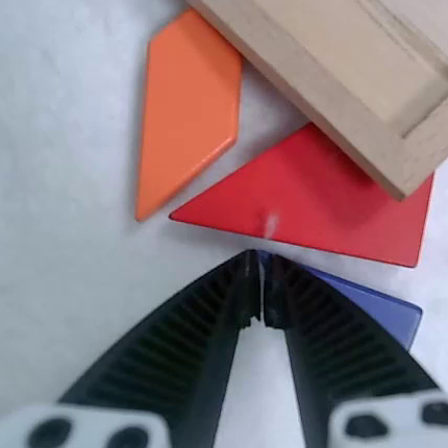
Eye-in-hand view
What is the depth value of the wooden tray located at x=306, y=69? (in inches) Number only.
5.1

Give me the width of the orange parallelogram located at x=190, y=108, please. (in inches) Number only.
1.1

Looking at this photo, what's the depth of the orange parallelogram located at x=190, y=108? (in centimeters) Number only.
13.7

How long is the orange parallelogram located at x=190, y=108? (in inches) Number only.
2.0

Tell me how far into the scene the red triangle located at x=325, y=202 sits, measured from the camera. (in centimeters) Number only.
13.7

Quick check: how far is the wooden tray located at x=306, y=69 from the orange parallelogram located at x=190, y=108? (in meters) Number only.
0.035

